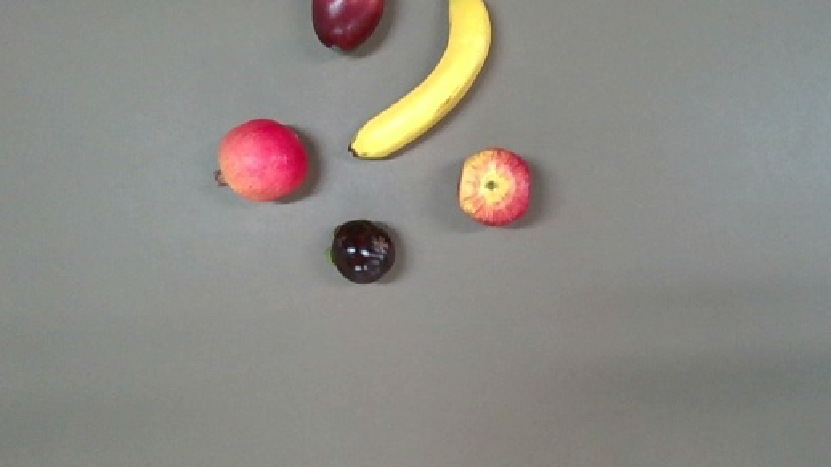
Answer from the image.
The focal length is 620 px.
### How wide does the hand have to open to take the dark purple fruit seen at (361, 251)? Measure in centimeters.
Approx. 6.1 cm

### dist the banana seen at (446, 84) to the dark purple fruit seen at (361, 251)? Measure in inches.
Approx. 6.7 in

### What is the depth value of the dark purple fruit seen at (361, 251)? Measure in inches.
Approx. 22.5 in

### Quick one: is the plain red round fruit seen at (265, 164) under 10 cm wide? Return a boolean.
True

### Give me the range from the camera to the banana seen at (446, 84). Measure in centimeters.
Approx. 56.3 cm

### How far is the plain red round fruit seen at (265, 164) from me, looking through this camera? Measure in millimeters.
Approx. 558 mm

